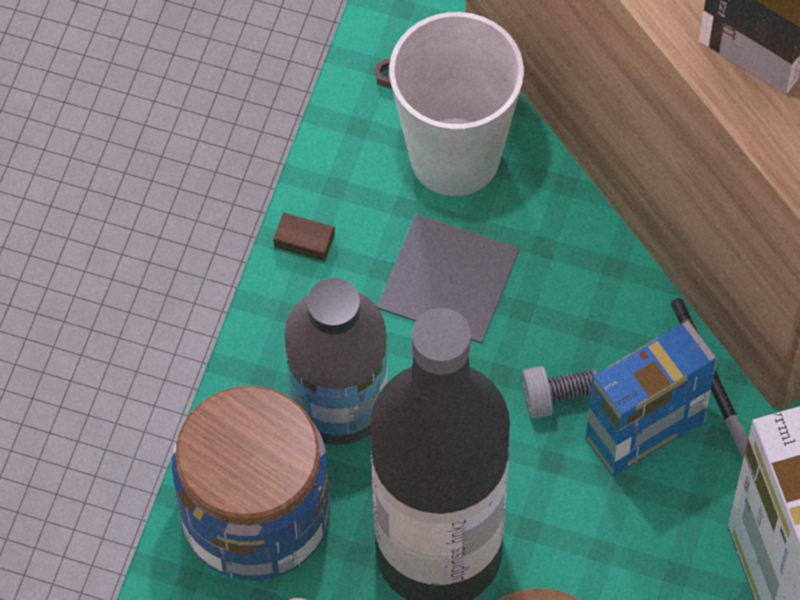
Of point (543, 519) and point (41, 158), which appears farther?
point (41, 158)

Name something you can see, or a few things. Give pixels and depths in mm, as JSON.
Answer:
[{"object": "jar", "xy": [251, 483], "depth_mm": 1778}, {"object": "bottle", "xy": [439, 468], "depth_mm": 1671}]

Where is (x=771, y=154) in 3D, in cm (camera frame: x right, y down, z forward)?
(20.4, -8.0, 171.8)

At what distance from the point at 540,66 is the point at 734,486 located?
0.288 m

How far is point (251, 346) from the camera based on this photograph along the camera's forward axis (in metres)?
1.923

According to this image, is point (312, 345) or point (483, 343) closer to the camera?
point (312, 345)

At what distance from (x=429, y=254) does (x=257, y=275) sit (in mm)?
108

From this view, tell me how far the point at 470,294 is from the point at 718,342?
0.156 m

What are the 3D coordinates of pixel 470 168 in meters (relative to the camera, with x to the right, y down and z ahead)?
(0.043, -0.081, 1.927)

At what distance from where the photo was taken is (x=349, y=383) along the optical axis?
1.815 metres

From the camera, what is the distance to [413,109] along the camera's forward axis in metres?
1.869

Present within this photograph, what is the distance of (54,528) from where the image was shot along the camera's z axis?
9.416 ft

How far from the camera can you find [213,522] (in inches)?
70.32

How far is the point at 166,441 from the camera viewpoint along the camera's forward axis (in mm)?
2907

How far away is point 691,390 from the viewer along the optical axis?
6.023 feet

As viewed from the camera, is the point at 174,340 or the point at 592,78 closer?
the point at 592,78

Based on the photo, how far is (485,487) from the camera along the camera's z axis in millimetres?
1702

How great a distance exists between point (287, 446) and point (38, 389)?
1.176 metres
